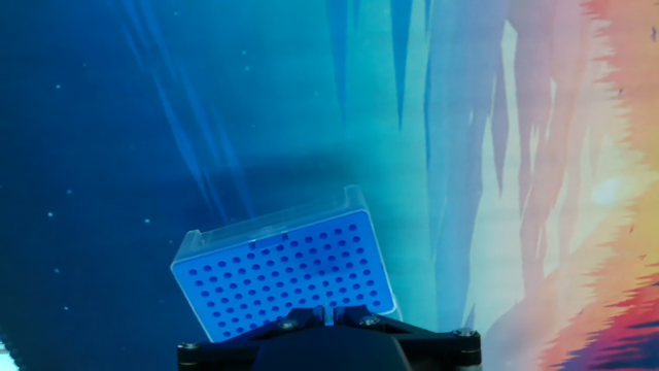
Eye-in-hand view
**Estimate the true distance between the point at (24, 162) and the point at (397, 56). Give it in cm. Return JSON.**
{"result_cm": 22.7}

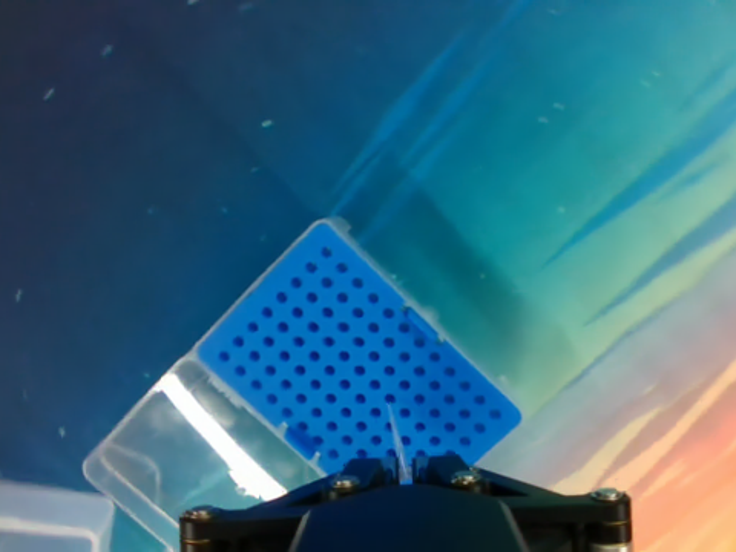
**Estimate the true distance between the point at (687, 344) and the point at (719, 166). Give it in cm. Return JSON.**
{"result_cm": 8.1}

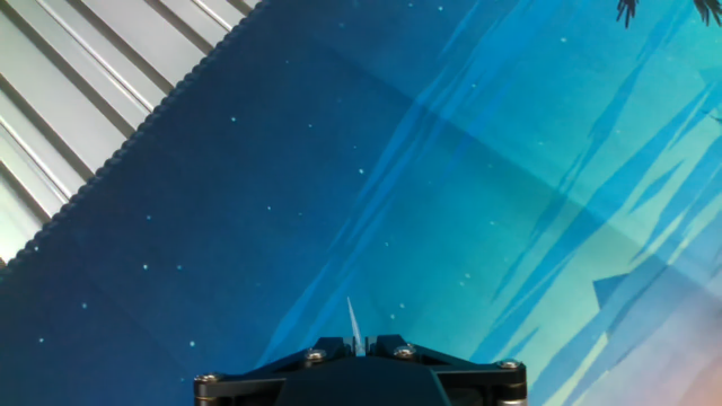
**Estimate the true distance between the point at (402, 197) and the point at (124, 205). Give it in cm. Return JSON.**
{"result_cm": 18.2}

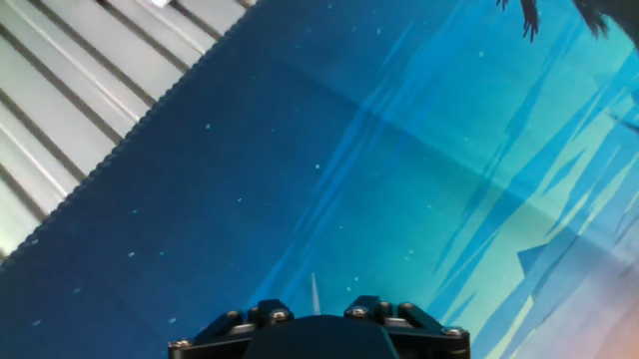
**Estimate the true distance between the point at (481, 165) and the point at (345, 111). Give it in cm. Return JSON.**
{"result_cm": 11.0}

